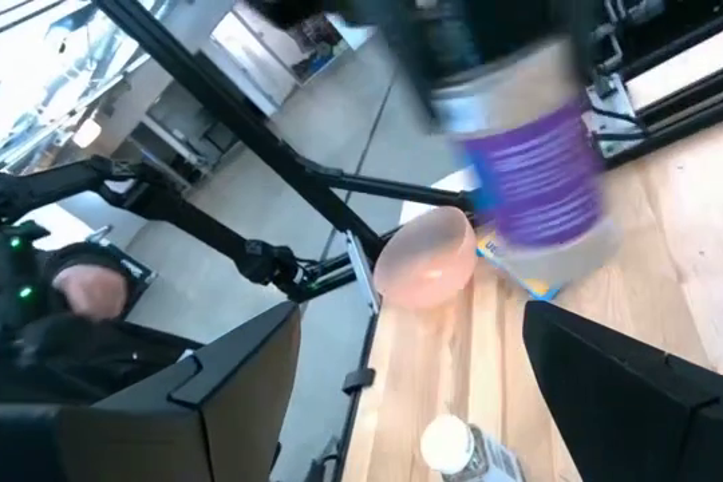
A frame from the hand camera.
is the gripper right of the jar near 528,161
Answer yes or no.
no
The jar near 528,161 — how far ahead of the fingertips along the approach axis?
1.9 inches
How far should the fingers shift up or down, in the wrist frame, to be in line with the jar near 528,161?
up: 1.2 inches
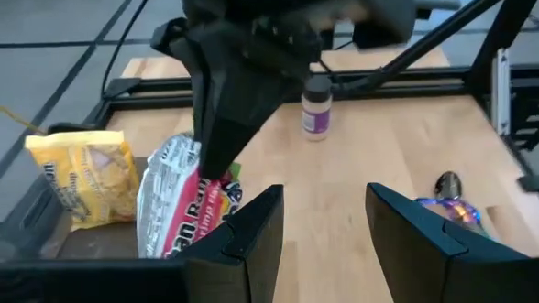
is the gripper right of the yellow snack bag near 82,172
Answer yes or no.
yes
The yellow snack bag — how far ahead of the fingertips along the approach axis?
9.2 inches
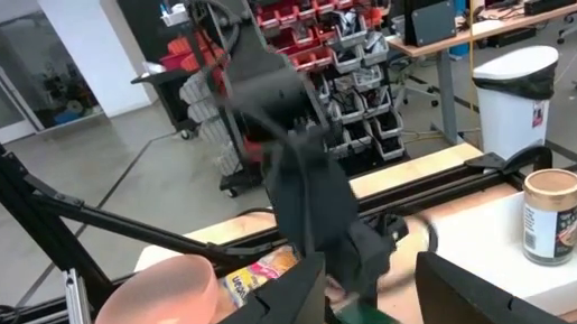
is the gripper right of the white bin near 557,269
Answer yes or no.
no
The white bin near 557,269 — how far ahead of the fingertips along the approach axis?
11.9 inches
